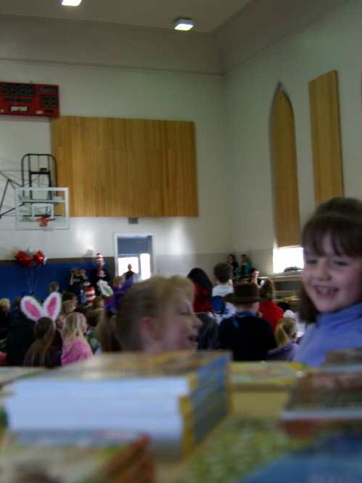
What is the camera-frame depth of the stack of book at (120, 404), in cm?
77.9
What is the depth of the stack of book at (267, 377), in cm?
139.7
